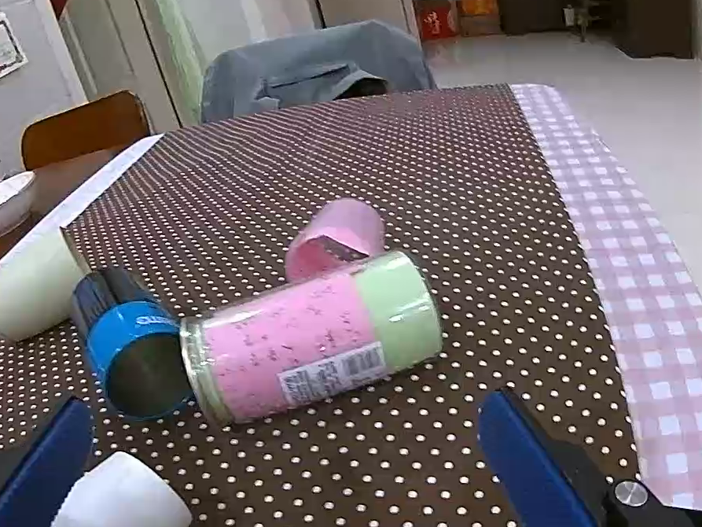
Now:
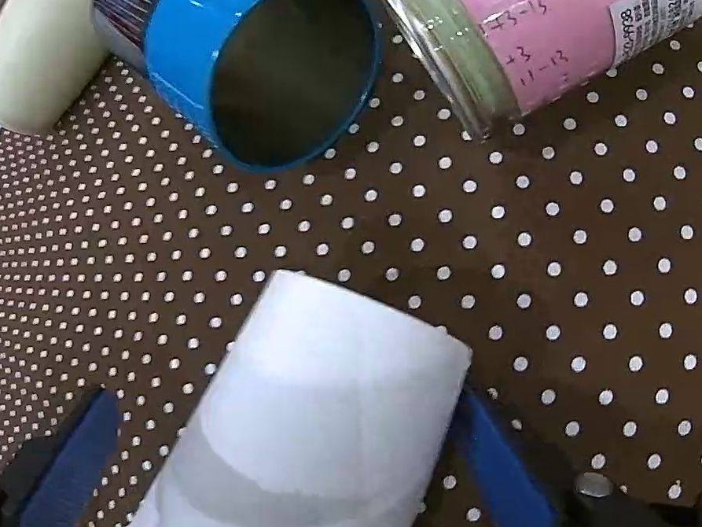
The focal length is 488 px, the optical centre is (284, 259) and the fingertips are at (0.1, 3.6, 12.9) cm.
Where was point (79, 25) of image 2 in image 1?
[59, 292]
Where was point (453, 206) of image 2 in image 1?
[205, 458]
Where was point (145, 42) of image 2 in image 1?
[91, 330]
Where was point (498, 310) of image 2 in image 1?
[207, 507]
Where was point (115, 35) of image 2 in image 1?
[78, 313]
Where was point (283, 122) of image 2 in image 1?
[138, 399]
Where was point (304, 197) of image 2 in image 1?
[140, 437]
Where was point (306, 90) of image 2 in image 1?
[157, 385]
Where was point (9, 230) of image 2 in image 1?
out of view
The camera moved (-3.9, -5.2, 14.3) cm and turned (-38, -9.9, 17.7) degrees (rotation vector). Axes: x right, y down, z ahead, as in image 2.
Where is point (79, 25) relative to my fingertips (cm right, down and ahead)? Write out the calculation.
Match in image 1: (59, 292)
Lens distortion: too large to triangulate
Estimated depth ≈ 22.4 cm
Right of the camera ≈ -11.0 cm
Down from the camera ≈ -12.6 cm
From the fingertips = (right, down, depth) − fingertips = (-11.0, -12.6, 22.4) − (0.1, 3.6, 12.9) = (-11.1, -16.2, 9.5) cm
Would closing now pinch that exact spot? no
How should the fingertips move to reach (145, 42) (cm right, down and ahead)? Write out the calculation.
Match in image 1: (91, 330)
Lens distortion: too large to triangulate
Estimated depth ≈ 13.9 cm
Right of the camera ≈ -4.4 cm
Down from the camera ≈ -6.9 cm
From the fingertips = (right, down, depth) − fingertips = (-4.4, -6.9, 13.9) − (0.1, 3.6, 12.9) = (-4.5, -10.5, 1.0) cm
Would closing now pinch that exact spot? no
